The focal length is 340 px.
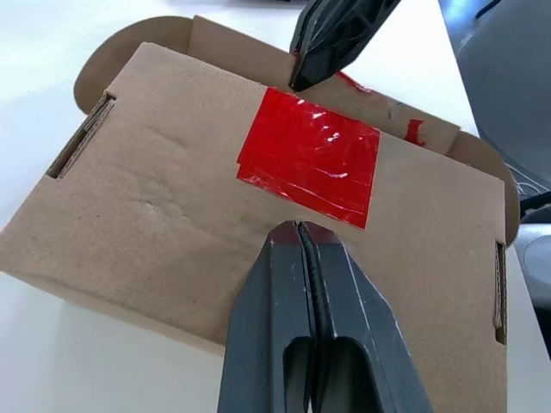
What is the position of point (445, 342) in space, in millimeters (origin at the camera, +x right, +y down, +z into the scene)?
(50, 40, 99)

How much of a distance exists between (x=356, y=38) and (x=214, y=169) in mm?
72

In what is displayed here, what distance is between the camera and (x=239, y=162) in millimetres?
114

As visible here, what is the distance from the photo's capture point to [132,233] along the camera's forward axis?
0.096 metres

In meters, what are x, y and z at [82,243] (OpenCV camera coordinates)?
(-0.052, 0.010, 0.090)

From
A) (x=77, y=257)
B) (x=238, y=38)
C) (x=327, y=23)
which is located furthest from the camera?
(x=238, y=38)

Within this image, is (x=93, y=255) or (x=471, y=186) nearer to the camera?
(x=93, y=255)

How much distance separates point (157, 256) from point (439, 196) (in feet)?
0.322

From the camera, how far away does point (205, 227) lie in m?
0.102

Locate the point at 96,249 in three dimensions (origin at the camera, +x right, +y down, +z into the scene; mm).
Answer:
(-48, 11, 91)

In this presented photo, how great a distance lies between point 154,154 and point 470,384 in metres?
0.116

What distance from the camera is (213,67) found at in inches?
5.17

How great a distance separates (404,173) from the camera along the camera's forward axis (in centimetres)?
12.5

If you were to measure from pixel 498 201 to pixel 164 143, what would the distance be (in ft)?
0.401

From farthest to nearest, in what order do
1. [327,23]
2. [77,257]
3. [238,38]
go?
[238,38]
[327,23]
[77,257]

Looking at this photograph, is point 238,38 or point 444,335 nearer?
point 444,335

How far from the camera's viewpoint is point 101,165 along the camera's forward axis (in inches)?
4.03

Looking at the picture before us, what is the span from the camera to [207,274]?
0.095 m

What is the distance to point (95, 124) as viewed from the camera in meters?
0.108

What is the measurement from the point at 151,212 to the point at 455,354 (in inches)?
3.87

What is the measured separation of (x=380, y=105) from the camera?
170 millimetres
